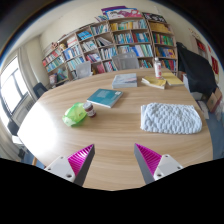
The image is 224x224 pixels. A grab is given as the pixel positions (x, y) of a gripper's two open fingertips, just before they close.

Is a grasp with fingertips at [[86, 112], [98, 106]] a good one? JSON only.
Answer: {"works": false, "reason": "slips"}

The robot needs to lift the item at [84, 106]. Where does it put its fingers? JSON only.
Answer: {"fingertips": [[83, 111], [94, 105]]}

